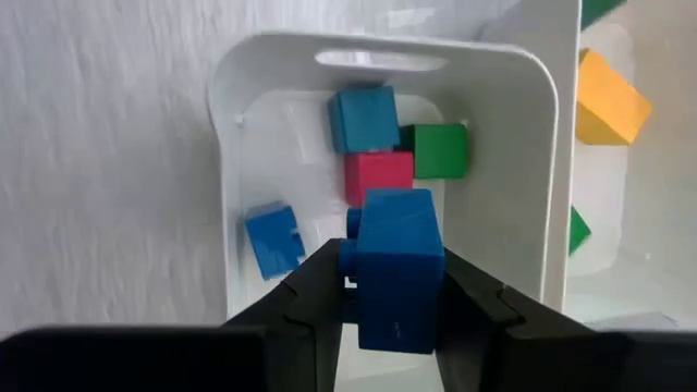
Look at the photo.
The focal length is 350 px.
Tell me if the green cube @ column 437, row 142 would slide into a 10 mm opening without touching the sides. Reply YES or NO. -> NO
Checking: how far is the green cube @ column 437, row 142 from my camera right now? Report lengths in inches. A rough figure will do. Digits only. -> 7
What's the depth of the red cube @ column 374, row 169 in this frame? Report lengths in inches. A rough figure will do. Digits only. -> 7
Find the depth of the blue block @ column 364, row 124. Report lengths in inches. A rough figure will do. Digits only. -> 7
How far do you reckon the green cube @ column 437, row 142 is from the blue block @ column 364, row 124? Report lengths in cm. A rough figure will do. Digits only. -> 4
